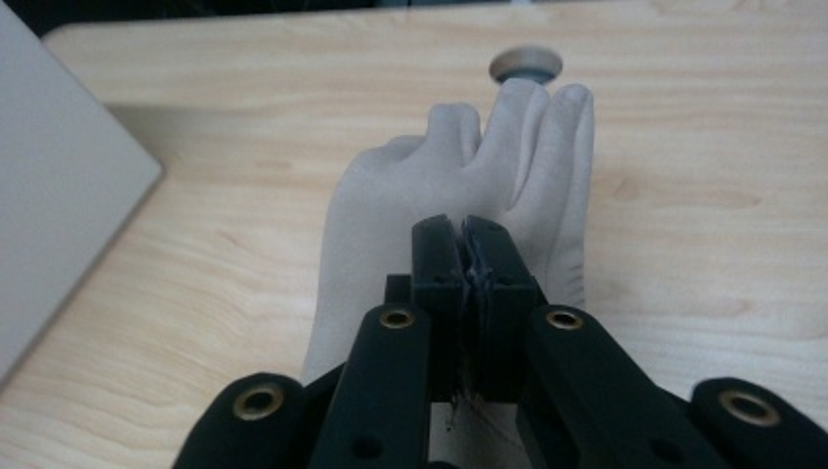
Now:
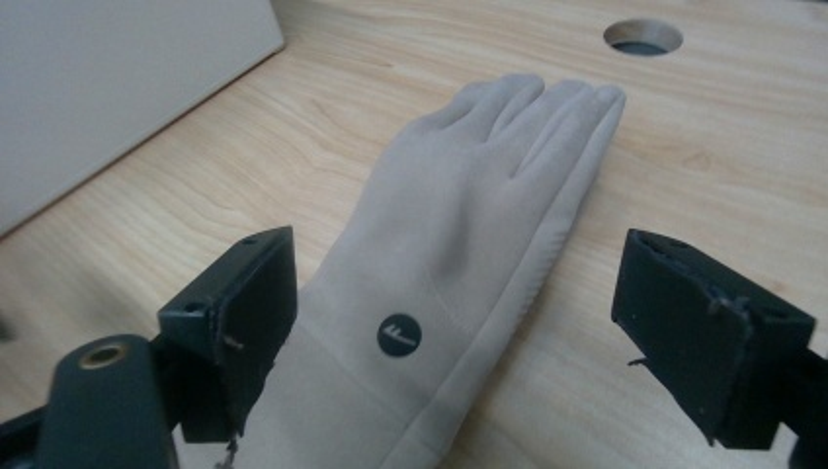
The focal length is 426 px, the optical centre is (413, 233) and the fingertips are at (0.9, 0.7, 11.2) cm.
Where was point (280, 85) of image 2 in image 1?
[176, 222]
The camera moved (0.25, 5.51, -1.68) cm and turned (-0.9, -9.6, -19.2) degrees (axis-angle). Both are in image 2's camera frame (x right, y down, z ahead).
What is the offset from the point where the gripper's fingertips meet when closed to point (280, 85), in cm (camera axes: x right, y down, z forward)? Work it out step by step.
Same point in image 1: (176, 222)
Lens distortion: small
Corrected for the turn = (176, 222) rotated by (0.9, 9.6, 19.2) degrees = (277, 156)
Disparity in y = 156 - 85 = 71 px
Pixels from centre = 156 - 233 = -77 px
Depth = (focal length * move down - pixels from centre * move ahead) / disparity = (426 * 5.51 - (-77) * (-1.68)) / 71 = (2347.26 - 129.36) / 71 = 2217.9 / 71 = 31.2 cm
Right of the camera = (x - centre x) * depth / focal length = (280 - 413) * 31.2 / 426 = -9.7 cm
Down from the camera = (y - centre y) * depth / focal length = (85 - 233) * 31.2 / 426 = -10.8 cm
Offset = (right, down, depth) - fingertips = (-9.7, -10.8, 31.2) - (0.9, 0.7, 11.2) = (-10.6, -11.5, 20.0) cm
Would the fingertips close on that exact spot? no
